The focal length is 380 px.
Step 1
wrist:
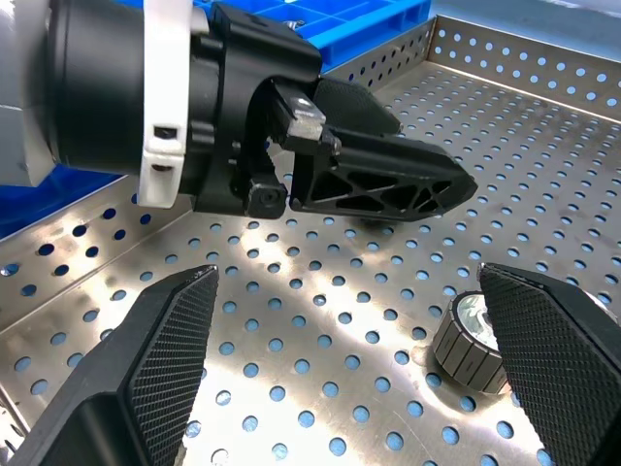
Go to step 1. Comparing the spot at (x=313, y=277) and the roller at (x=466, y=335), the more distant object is the spot at (x=313, y=277).
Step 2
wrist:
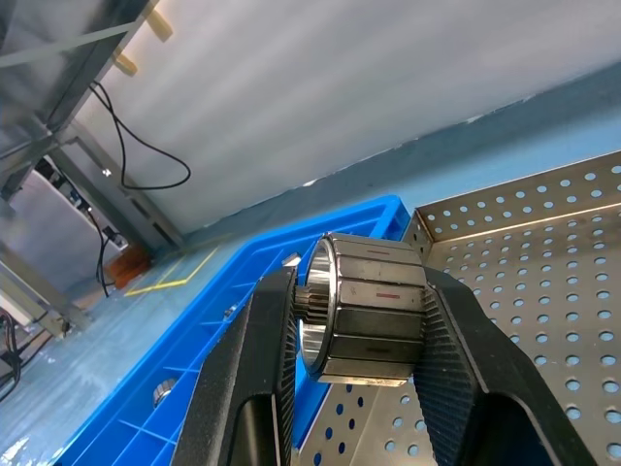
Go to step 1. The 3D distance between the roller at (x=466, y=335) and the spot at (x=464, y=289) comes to 0.062 m.
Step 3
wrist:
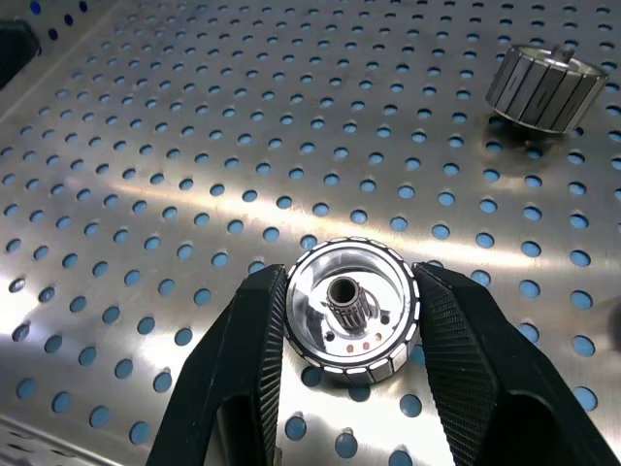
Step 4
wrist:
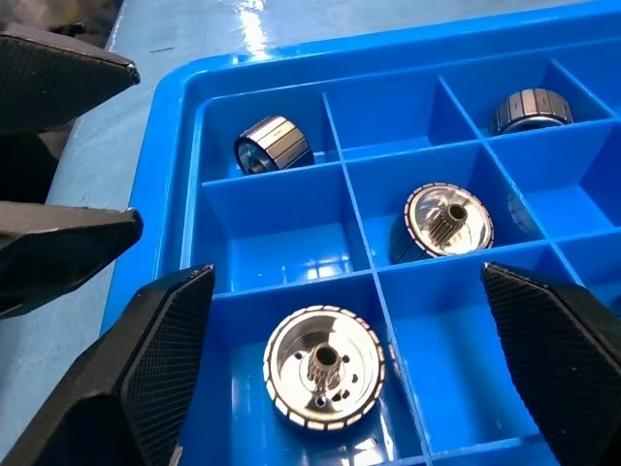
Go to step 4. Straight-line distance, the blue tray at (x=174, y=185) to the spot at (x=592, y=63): 0.196 m.
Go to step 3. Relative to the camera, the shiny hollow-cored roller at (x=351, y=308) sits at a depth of 0.106 m.
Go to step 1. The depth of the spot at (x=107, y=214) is 0.210 m.
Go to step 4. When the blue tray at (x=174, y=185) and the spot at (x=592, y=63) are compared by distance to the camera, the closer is the blue tray at (x=174, y=185).
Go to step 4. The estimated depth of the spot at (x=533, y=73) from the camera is 0.178 m.
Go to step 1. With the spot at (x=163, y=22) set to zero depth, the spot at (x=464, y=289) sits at 0.117 m.
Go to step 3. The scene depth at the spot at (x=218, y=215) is 0.181 m.
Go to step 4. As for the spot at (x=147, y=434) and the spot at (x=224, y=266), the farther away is the spot at (x=224, y=266).
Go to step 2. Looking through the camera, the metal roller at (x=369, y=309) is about 0.080 m away.
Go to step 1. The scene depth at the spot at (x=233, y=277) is 0.215 m.
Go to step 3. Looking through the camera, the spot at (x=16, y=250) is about 0.183 m away.
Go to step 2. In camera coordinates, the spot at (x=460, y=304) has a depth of 0.076 m.
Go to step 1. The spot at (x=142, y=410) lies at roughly 0.061 m from the camera.
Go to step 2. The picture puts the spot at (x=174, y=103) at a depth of 0.770 m.
